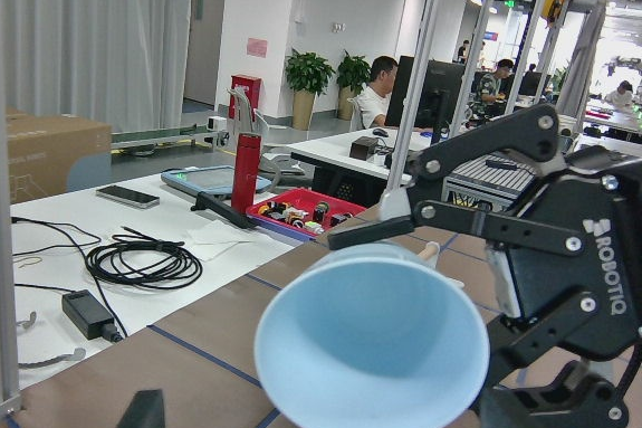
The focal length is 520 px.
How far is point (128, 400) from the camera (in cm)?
60.6
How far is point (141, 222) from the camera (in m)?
1.278
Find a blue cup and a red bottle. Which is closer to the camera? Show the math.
Blue cup: at (372, 344), depth ≈ 24.1 cm
Red bottle: at (248, 143), depth ≈ 137.5 cm
Comparison: 24.1 < 137.5
Closer: blue cup
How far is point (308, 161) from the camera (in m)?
2.292
